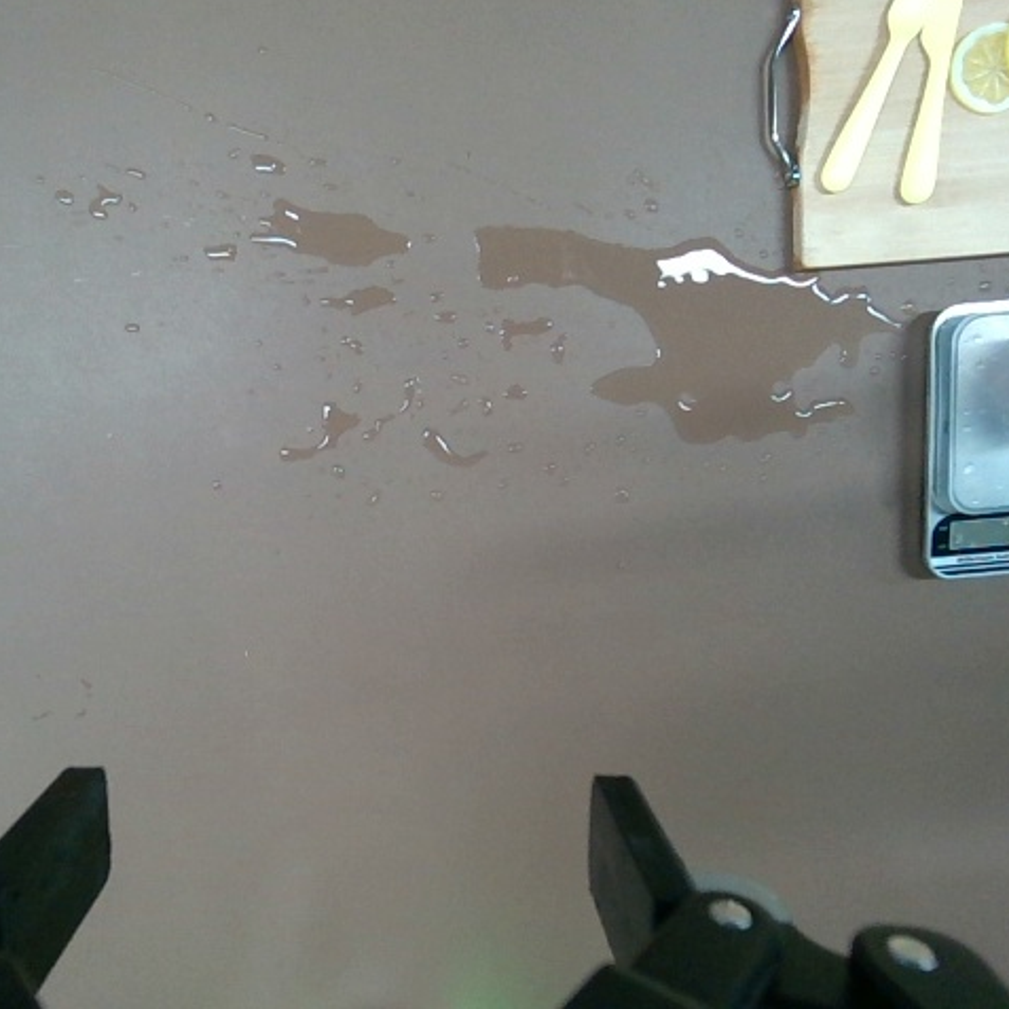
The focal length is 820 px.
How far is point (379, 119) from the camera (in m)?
0.57
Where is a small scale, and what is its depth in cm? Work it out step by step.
Pixel: (999, 373)
Edges: (998, 303), (998, 572)
Size in the image = 572 - 303 = 269 px
Actual size ≈ 20.0 cm
Depth = focal length * actual size / size in the image = 820 * 20.0 / 269 = 61.0 cm
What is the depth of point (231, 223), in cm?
58.3
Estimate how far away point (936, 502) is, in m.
0.60
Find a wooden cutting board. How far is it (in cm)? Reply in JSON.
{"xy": [1003, 182], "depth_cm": 57.2}
